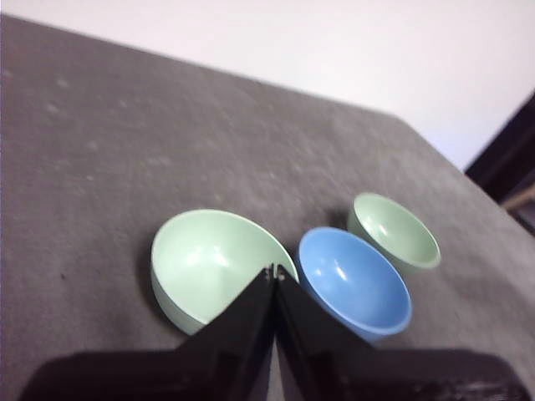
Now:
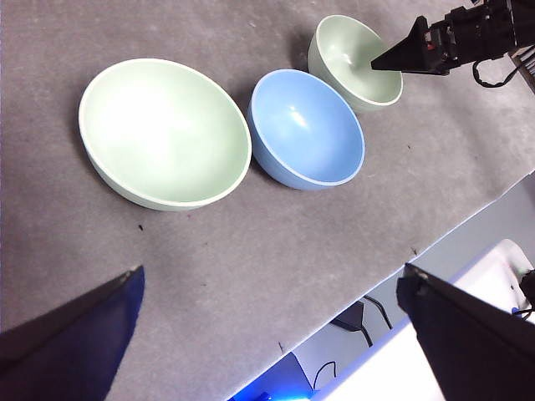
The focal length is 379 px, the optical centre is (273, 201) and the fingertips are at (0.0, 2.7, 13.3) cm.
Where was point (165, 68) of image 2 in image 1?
[227, 218]
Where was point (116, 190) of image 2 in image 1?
[170, 318]
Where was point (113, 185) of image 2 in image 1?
[169, 311]
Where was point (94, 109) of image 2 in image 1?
[165, 245]
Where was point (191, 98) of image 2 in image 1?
[246, 245]
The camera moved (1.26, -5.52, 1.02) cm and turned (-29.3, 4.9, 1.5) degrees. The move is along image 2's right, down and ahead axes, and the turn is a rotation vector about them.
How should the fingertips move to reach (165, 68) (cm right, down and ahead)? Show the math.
Match in image 1: (227, 218)
Lens distortion: small
Without the rotation = (227, 218) rotated by (29.3, -4.9, -1.5) degrees = (183, 11)
Parallax in y = 11 - 68 = -57 px
Pixels from centre = 11 - 201 = -190 px
Depth = (focal length · move down - pixels from centre · move ahead) / parallax = (379 · (-5.52) - (-190) · 1.02) / (-57) = (-2092.08 - (-193.8)) / (-57) = -1898.28 / (-57) = 33.3 cm
Right of the camera = (x - centre x) · depth / focal length = (165 - 273) · 33.3 / 379 = -9.5 cm
Down from the camera = (y - centre y) · depth / focal length = (68 - 201) · 33.3 / 379 = -11.7 cm
Offset = (right, down, depth) - fingertips = (-9.5, -11.7, 33.3) - (0.0, 2.7, 13.3) = (-9.5, -14.4, 20.0) cm
Between the fingers? no
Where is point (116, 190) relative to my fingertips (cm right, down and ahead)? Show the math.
Match in image 1: (170, 318)
Lens distortion: small
Without the rotation = (170, 318) rotated by (29.3, -4.9, -1.5) degrees = (137, 123)
Parallax in y = 123 - 190 = -67 px
Pixels from centre = 123 - 201 = -78 px
Depth = (focal length · move down - pixels from centre · move ahead) / parallax = (379 · (-5.52) - (-78) · 1.02) / (-67) = (-2092.08 - (-79.56)) / (-67) = -2012.52 / (-67) = 30.0 cm
Right of the camera = (x - centre x) · depth / focal length = (116 - 273) · 30.0 / 379 = -12.4 cm
Down from the camera = (y - centre y) · depth / focal length = (190 - 201) · 30.0 / 379 = -0.9 cm
Offset = (right, down, depth) - fingertips = (-12.4, -0.9, 30.0) - (0.0, 2.7, 13.3) = (-12.4, -3.6, 16.7) cm
Between the fingers? no
